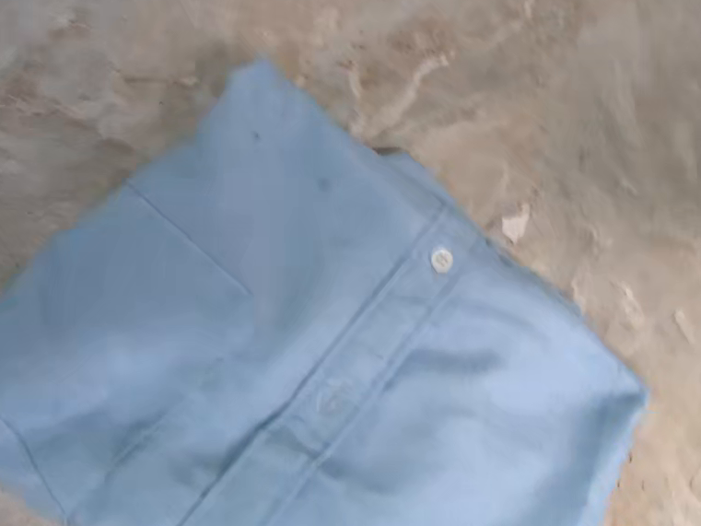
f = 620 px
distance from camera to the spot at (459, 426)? 0.290 metres
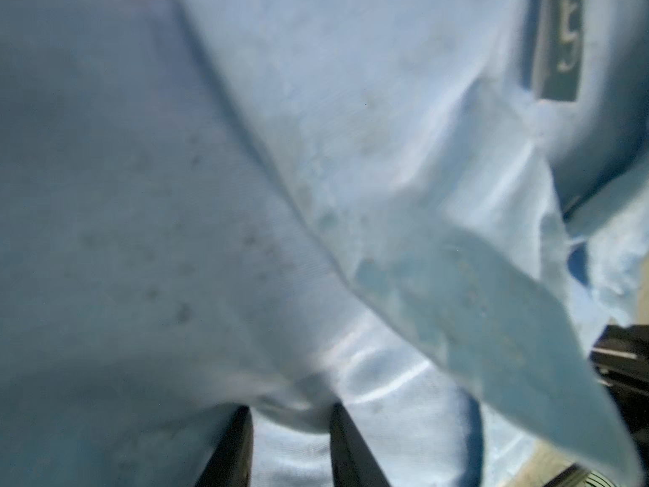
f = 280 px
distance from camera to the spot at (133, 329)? 0.062 metres
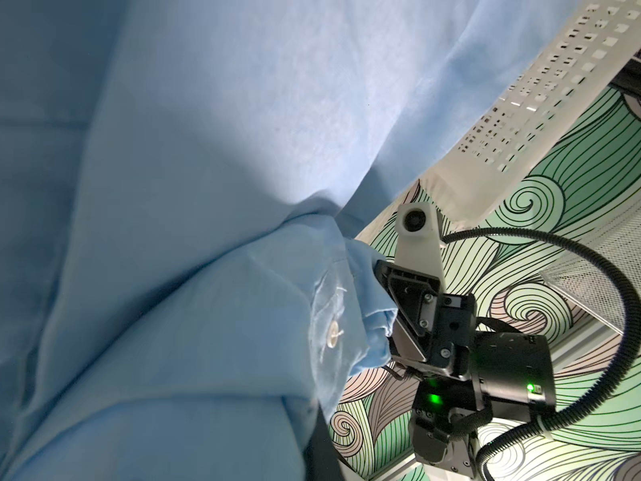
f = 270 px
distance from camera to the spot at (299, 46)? 0.063 metres
